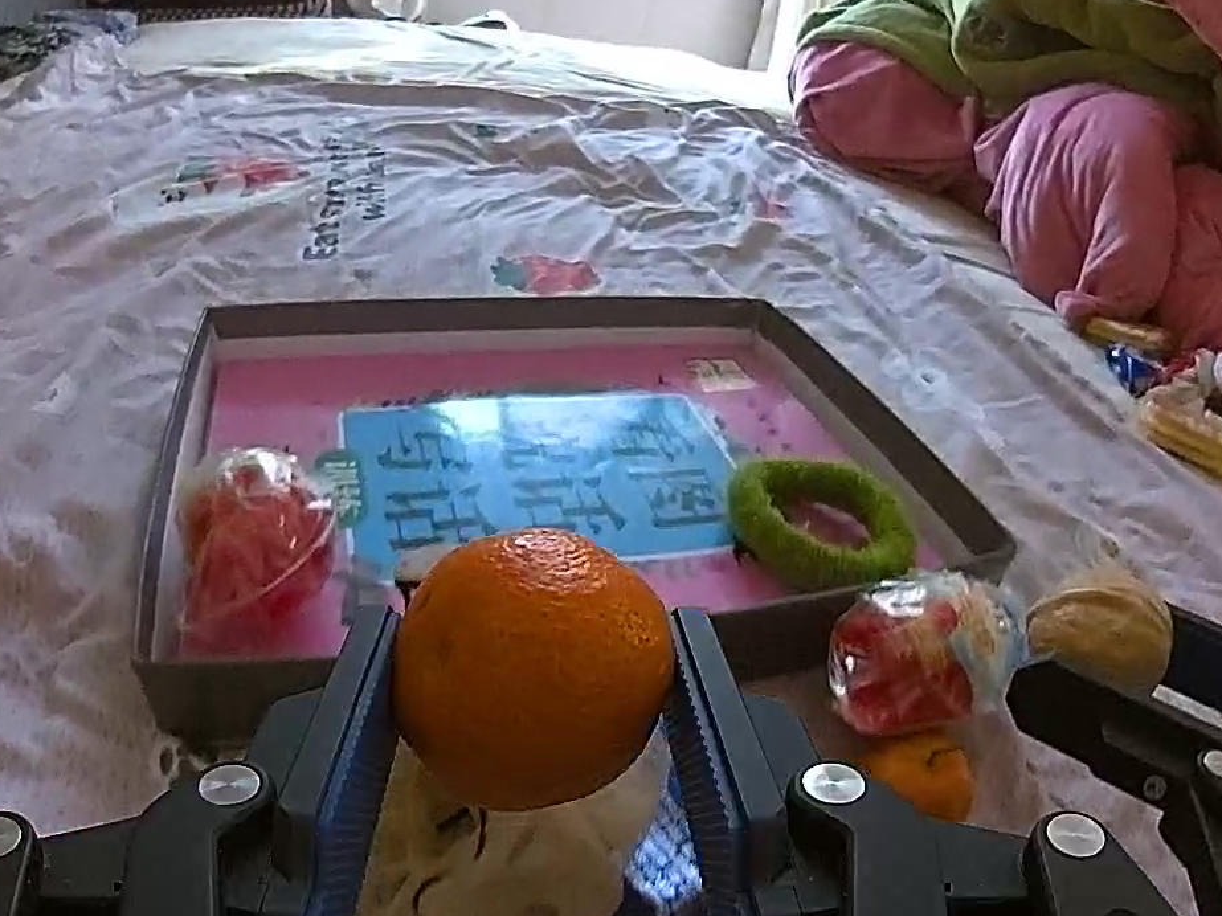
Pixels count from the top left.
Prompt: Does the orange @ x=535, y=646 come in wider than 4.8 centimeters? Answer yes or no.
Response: No

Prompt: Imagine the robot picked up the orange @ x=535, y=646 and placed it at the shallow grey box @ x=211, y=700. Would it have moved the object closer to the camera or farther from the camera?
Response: Farther

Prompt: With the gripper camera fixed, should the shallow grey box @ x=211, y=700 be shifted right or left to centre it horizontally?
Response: Right

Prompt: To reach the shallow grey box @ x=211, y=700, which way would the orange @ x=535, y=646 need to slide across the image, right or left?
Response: Left

